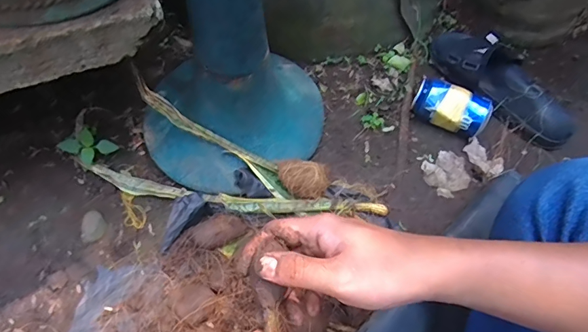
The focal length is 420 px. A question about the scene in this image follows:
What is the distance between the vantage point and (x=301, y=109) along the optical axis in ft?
2.18

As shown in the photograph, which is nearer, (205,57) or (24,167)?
(205,57)

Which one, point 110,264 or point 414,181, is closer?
point 110,264

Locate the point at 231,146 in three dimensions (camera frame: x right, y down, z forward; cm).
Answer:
(-8.9, -2.8, 59.9)

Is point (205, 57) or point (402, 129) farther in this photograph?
point (402, 129)

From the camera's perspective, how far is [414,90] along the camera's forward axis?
2.349ft

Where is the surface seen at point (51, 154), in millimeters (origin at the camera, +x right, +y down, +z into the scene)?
(-373, -17, 644)

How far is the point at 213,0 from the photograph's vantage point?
1.395 feet

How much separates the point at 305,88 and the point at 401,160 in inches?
7.66

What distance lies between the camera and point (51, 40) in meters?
0.39

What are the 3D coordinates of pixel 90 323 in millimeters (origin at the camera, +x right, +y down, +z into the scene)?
(-256, 198, 526)

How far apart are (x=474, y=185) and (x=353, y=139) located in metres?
0.20

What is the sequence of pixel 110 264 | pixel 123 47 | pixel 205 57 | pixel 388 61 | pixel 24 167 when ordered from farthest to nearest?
pixel 388 61
pixel 24 167
pixel 110 264
pixel 205 57
pixel 123 47

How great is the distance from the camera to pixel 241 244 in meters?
0.56

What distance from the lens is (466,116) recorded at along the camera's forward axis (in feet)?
2.12

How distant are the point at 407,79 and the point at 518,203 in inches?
14.75

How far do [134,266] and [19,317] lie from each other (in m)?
0.15

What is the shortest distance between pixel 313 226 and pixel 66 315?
1.335 feet

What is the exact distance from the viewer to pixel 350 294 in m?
0.27

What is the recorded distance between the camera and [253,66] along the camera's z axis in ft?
1.72

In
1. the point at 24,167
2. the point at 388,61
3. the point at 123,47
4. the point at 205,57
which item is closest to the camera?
the point at 123,47

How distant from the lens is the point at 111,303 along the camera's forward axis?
1.769 feet

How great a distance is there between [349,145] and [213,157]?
217 mm
